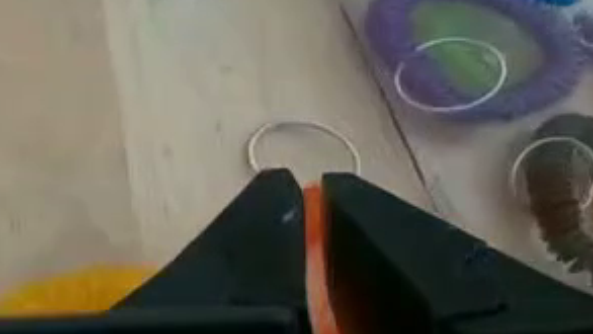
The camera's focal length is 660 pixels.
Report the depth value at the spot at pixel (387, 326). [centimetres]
approx. 7.5 cm
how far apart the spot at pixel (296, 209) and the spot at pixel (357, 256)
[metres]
approx. 0.010 m
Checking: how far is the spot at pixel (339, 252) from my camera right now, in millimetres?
approx. 92 mm
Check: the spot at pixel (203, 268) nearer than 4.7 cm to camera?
no
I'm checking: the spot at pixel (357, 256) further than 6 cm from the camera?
yes
